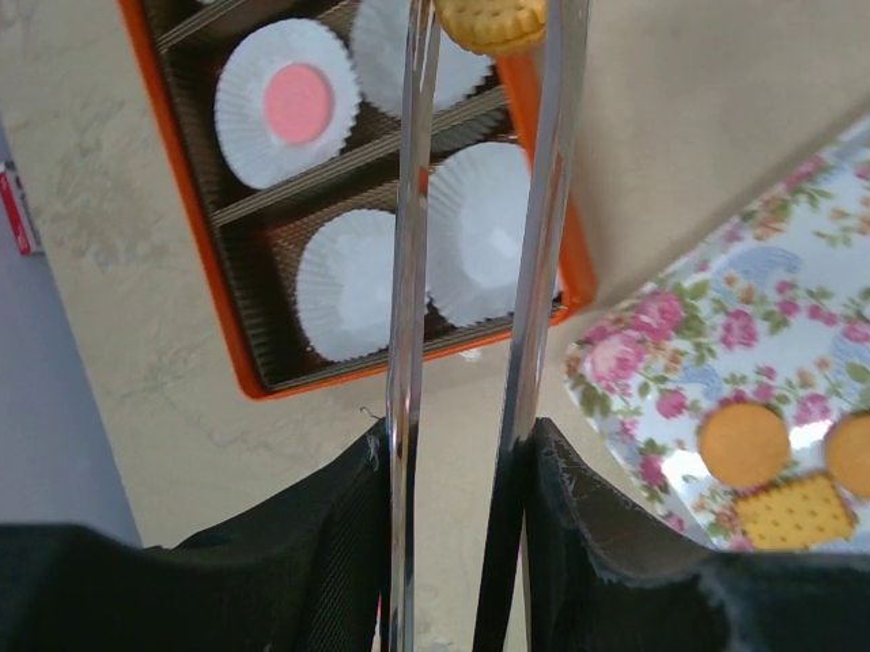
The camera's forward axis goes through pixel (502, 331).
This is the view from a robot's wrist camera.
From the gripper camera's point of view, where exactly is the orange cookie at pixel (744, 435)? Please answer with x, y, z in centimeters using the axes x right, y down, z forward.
[11.9, 5.1, 28.5]
